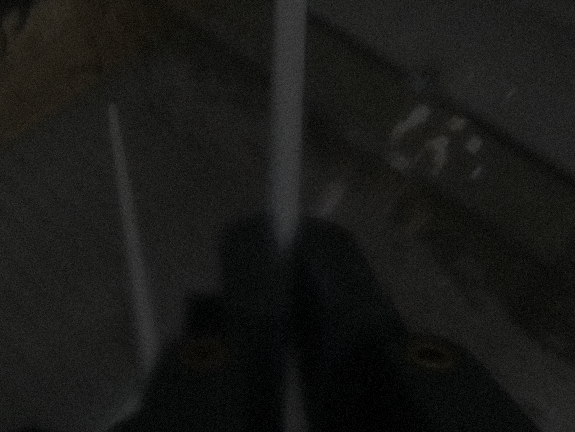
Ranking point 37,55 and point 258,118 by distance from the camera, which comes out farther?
point 37,55

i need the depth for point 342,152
roughly 176mm

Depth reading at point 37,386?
roughly 196mm

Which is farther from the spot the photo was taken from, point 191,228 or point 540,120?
point 540,120

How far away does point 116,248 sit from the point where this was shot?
roughly 224mm

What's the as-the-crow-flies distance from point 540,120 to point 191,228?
roughly 164mm

